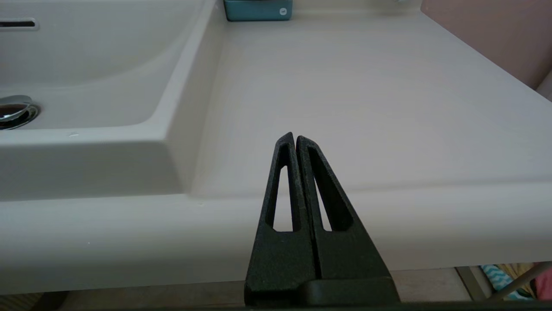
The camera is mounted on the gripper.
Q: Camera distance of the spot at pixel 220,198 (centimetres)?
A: 20.1 cm
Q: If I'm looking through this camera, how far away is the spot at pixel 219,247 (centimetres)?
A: 18.7 cm
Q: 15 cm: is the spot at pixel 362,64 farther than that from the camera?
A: Yes
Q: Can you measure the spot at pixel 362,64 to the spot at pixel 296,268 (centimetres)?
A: 34.1 cm
